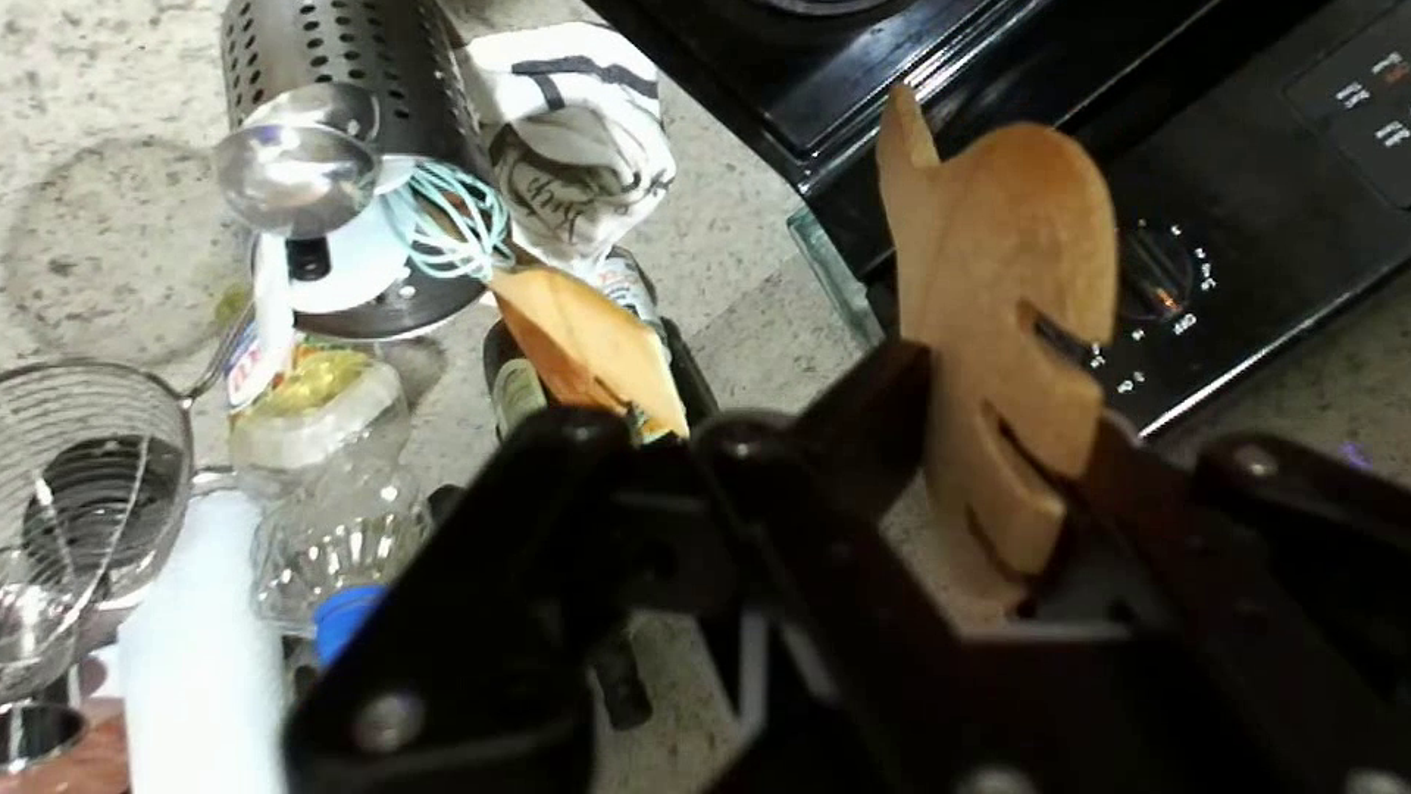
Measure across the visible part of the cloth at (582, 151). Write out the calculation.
Actual span ≈ 14.2 cm
Endpoints: (545, 26), (611, 246)
Span in pixels = √((611 − 545)² + (246 − 26)²) = 230 px
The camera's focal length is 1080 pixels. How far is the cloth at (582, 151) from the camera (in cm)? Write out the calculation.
Depth = focal length × actual span / span in pixels = 1080 × 14.2 / 230 = 66.7 cm
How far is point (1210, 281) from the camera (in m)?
0.602
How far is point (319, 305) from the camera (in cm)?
46.4
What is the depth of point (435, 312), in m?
0.499
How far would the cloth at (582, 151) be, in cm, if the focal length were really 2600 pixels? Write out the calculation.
Depth = focal length × actual span / span in pixels = 2600 × 14.2 / 230 = 160.5 cm
